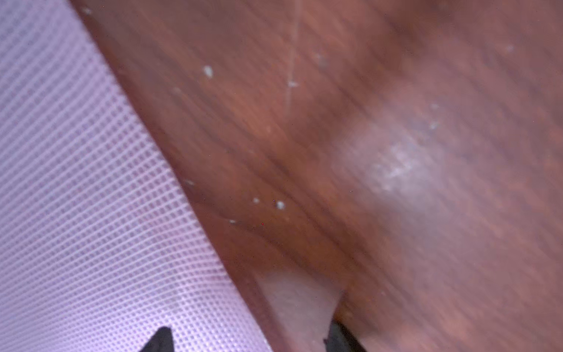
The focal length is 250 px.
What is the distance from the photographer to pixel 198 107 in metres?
0.07

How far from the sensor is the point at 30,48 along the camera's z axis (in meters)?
0.07

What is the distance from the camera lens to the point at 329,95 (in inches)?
2.65

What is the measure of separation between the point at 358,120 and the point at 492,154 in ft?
0.11

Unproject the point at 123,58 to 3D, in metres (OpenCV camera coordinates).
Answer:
(-0.045, -0.031, 0.067)

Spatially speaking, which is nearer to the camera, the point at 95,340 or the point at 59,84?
the point at 59,84

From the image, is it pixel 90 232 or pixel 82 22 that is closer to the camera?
pixel 82 22

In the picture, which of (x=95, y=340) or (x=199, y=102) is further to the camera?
(x=95, y=340)

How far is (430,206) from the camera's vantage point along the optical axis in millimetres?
75

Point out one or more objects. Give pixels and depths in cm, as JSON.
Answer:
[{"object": "bag", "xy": [37, 194], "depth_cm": 8.1}]

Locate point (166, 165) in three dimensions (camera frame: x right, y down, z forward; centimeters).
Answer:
(-3.7, -0.3, 7.7)

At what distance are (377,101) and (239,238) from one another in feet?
0.19

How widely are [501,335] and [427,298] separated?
0.091ft

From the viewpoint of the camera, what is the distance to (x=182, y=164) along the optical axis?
0.253 ft

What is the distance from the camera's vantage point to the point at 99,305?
9.9 centimetres

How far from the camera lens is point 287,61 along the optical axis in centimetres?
6.5

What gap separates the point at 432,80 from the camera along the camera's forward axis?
65 mm

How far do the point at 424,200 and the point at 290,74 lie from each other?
1.96 inches
